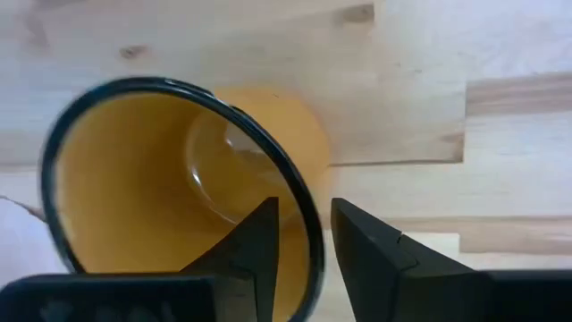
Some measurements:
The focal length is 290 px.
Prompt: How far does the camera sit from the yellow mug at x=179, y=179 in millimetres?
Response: 185

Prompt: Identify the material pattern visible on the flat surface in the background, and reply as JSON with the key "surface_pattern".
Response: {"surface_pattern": "wood grain"}

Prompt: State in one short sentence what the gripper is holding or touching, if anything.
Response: The gripper's fingers are at the dark rim of a yellow-orange cup, one on each side of it, but it isn't clear whether they are gripping it.

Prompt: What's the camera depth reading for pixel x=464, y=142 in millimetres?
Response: 161

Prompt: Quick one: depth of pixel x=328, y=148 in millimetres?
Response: 181

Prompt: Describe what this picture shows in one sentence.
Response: A yellow-orange cup with a dark rim sits on a light wooden surface, with the black fingers of a gripper in front of it at the bottom of the view.

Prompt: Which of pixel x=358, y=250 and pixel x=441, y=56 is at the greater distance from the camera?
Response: pixel x=441, y=56

